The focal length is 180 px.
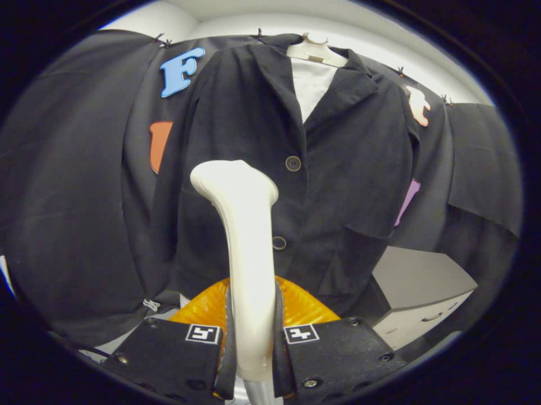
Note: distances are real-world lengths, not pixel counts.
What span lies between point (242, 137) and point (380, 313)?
404 mm

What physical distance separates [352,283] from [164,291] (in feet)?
3.548

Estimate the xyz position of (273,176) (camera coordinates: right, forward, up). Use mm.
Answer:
(4, 227, 38)

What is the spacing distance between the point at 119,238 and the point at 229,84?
0.875 m

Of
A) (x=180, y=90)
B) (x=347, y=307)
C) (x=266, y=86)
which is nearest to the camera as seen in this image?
(x=266, y=86)

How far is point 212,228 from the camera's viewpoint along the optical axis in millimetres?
241

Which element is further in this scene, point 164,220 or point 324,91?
point 164,220

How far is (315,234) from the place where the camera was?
0.245m

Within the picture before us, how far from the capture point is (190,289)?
262 mm

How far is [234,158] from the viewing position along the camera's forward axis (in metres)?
0.223

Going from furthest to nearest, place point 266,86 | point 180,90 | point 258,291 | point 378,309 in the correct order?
1. point 180,90
2. point 378,309
3. point 266,86
4. point 258,291

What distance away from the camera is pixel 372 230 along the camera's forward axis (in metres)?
0.250

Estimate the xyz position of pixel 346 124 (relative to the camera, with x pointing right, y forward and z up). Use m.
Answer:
(0.110, 0.220, 0.128)

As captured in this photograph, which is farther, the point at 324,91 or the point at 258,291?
the point at 324,91

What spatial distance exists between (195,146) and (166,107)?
681 millimetres

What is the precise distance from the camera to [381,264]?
35.4cm

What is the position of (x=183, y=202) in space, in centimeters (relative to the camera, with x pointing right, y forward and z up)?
(-12.0, 23.4, 0.1)

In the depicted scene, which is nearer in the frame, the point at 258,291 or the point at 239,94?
the point at 258,291

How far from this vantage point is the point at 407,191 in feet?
0.793

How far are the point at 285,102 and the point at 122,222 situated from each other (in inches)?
34.75

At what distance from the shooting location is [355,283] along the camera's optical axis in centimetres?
26.0

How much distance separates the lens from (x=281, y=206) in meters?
0.233

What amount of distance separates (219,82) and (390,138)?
0.925ft
